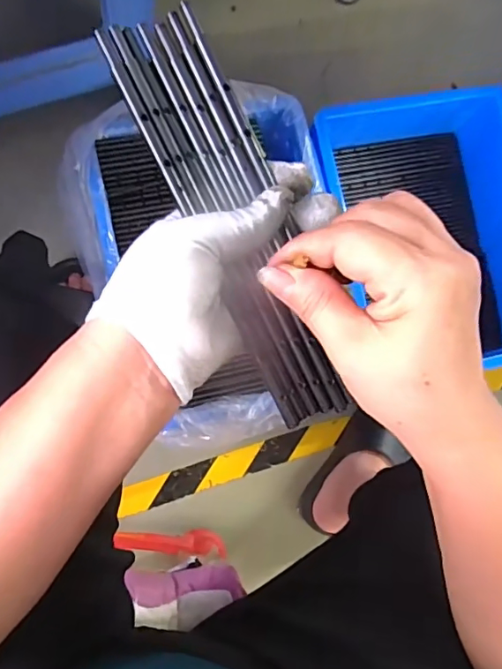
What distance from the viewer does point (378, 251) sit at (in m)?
0.227

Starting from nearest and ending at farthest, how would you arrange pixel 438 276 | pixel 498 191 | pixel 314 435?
1. pixel 438 276
2. pixel 314 435
3. pixel 498 191

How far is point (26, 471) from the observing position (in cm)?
22.5

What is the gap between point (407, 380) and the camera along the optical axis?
0.746 ft

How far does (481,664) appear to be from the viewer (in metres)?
0.299

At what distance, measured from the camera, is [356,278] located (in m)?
0.235

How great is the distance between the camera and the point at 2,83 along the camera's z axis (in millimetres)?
635

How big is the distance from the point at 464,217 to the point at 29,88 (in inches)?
28.19

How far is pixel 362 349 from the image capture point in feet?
0.765

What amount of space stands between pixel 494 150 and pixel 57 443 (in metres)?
0.867

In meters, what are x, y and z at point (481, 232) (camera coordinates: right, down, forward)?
(0.385, -0.164, 0.935)

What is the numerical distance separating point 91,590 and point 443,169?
2.843 feet

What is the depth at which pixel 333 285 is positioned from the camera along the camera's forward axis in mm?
246

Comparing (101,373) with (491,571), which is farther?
(491,571)

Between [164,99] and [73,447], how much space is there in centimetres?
18.1

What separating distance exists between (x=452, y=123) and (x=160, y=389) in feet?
2.798

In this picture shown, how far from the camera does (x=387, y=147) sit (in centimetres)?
91.2

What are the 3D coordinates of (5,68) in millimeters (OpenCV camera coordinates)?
(-294, -311, 628)

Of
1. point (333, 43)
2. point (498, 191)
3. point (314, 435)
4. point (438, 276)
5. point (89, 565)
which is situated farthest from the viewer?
point (333, 43)

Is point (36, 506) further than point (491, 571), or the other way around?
point (491, 571)

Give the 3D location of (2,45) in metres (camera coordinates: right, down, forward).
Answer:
(-0.410, -0.465, 0.868)

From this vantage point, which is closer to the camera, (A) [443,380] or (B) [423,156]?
(A) [443,380]

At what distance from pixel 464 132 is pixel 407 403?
2.697ft
